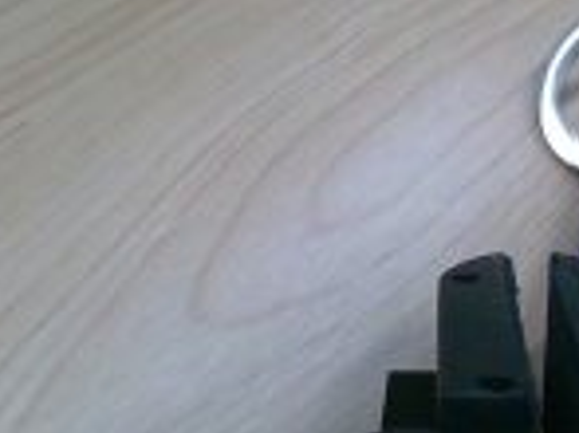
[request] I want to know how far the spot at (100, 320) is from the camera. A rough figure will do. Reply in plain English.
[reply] The spot at (100, 320) has a depth from the camera of 12 cm.
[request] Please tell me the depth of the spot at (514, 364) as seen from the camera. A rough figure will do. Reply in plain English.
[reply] The spot at (514, 364) lies at roughly 7 cm from the camera.
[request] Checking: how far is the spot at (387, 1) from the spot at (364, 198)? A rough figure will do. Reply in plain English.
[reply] The Euclidean distance from the spot at (387, 1) to the spot at (364, 198) measures 4 cm.
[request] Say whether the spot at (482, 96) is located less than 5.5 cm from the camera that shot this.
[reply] No.
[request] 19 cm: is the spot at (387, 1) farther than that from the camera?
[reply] No.
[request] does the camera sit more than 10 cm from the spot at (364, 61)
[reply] Yes.
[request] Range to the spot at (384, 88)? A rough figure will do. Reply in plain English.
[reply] The spot at (384, 88) has a depth from the camera of 14 cm.
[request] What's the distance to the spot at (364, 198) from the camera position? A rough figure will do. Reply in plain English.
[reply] In camera coordinates, the spot at (364, 198) has a depth of 13 cm.
